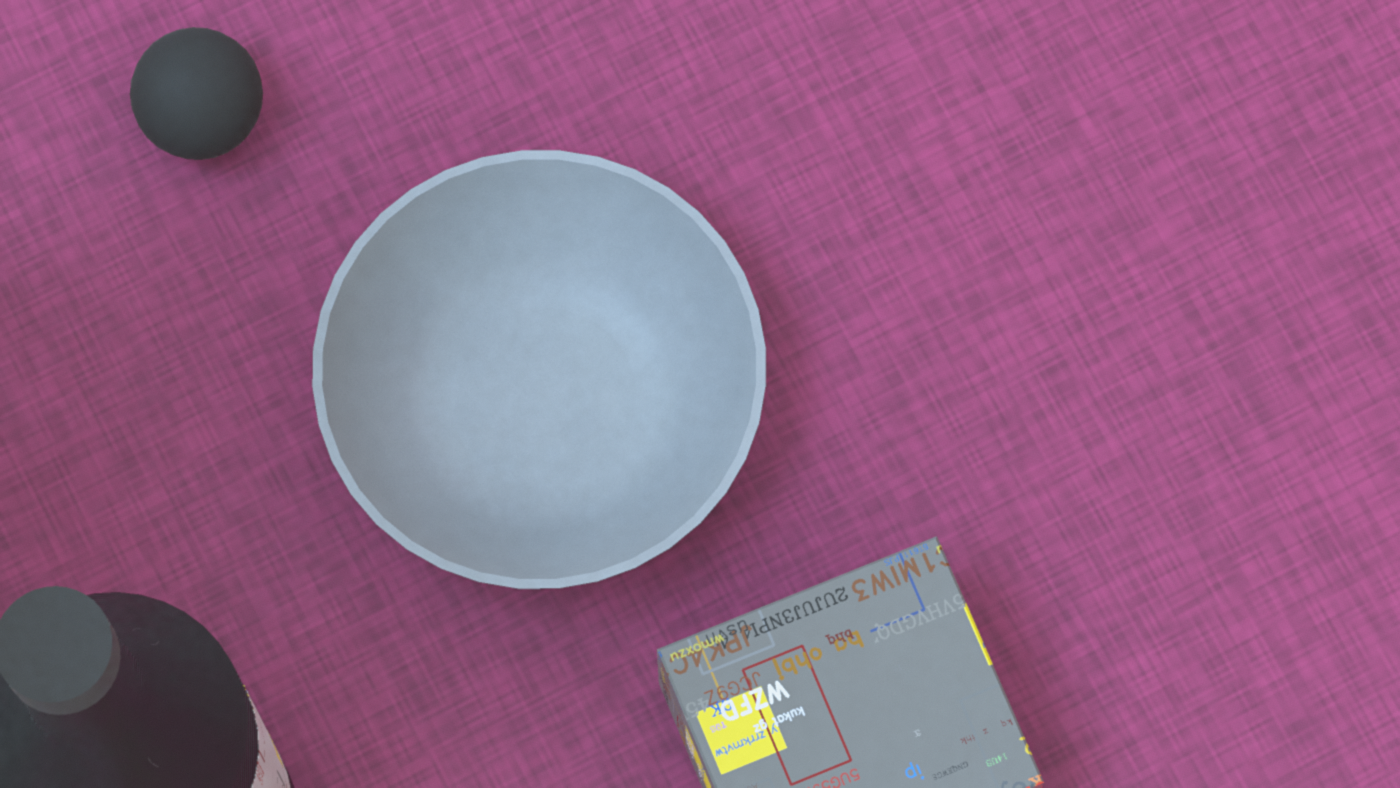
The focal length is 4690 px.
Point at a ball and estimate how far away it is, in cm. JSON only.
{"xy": [196, 93], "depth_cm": 149.5}
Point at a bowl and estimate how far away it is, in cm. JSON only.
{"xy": [539, 369], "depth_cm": 151.1}
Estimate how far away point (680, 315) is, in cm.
150.4
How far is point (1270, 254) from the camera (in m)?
1.524
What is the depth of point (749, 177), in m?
1.531
